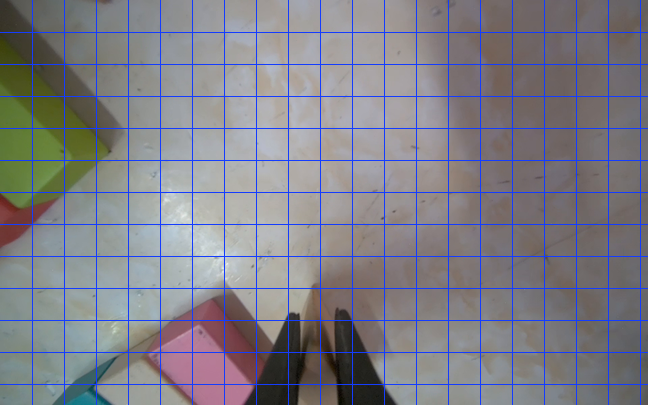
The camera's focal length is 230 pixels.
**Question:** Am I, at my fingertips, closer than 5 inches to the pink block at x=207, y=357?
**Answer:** yes

